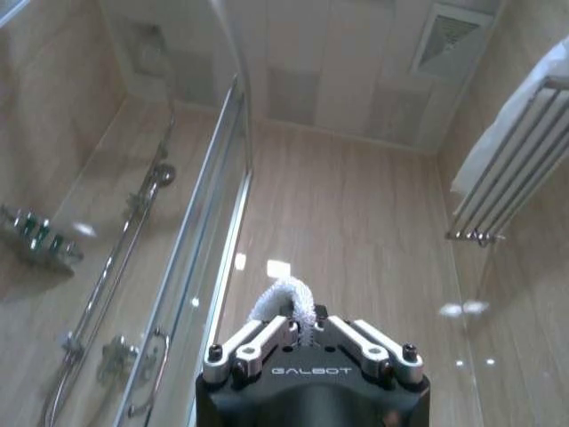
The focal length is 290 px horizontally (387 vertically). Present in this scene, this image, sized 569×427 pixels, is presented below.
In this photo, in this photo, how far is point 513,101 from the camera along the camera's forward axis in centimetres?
76.0

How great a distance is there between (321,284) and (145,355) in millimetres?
714

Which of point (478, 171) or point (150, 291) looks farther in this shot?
point (150, 291)

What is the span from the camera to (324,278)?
3.962ft

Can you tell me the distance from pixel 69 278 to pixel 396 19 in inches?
62.12

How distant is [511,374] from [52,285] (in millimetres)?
1637

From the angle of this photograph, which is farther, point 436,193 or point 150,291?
point 436,193

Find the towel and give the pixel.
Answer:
(284, 299)

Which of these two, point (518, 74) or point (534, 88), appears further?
point (518, 74)

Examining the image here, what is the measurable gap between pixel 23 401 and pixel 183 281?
2.197 feet

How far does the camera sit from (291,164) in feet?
4.94

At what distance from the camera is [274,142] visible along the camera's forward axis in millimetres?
1568

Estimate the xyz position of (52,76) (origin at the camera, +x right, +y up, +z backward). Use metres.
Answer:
(-0.944, 0.417, -1.147)

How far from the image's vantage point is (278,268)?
1217 millimetres

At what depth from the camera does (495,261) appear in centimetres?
103.6

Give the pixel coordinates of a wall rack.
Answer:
(498,191)

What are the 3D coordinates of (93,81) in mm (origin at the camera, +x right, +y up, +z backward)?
(-924, 480, -1364)

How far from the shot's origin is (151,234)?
124.7 cm

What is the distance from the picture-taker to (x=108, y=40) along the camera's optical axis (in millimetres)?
1427
